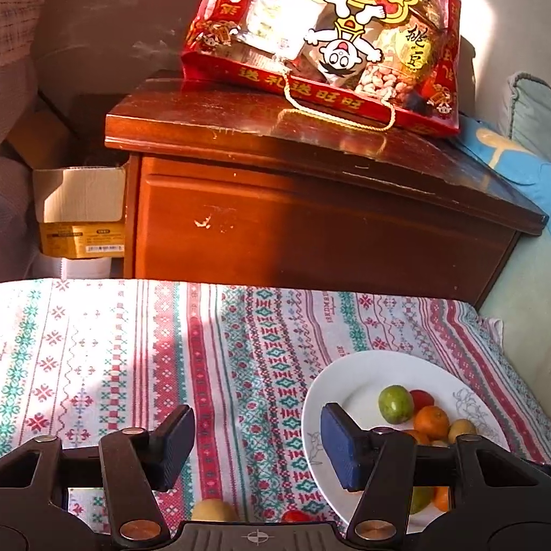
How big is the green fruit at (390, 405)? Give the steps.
Real size ~ 2.9 cm
Edges: (379, 410), (412, 397)
Size in pixels = sqrt((412 - 379)**2 + (410 - 397)**2) = 35 px
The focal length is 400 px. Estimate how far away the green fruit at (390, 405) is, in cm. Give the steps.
Depth = focal length * real size / size in pixels = 400 * 2.9 / 35 = 33.1 cm
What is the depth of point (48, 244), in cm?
49.8
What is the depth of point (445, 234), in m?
0.406
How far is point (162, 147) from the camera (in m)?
0.302
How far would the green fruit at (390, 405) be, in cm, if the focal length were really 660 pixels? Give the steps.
Depth = focal length * real size / size in pixels = 660 * 2.9 / 35 = 54.7 cm
